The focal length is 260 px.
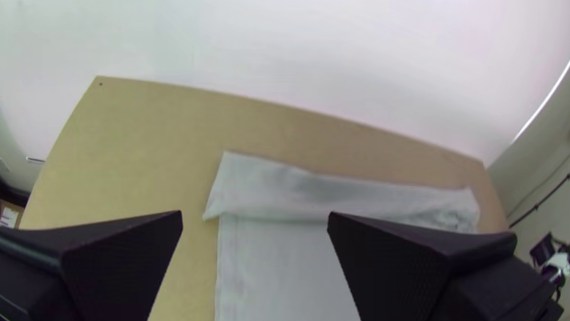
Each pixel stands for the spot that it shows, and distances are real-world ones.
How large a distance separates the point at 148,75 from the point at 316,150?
35.5 centimetres

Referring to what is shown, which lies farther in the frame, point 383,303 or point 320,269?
point 320,269

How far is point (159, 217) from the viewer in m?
0.082

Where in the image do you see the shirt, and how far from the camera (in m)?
[331, 193], 0.414 m

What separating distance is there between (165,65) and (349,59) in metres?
0.350

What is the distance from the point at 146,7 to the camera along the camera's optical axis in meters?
0.315

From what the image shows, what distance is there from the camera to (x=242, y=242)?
315mm

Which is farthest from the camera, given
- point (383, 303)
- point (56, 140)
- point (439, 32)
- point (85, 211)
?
point (439, 32)

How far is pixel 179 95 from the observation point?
0.429 meters

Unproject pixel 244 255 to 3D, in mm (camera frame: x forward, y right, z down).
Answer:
(304, -49, 121)

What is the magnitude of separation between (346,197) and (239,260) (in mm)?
208

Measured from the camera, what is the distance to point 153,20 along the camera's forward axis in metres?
0.338

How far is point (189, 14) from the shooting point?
34.5cm

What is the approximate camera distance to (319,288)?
309 mm

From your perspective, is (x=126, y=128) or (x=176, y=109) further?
(x=176, y=109)

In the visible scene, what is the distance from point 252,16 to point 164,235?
389 millimetres

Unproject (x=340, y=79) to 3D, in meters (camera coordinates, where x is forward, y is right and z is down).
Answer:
(0.494, 0.116, -0.163)

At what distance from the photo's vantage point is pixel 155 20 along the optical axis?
33.9cm
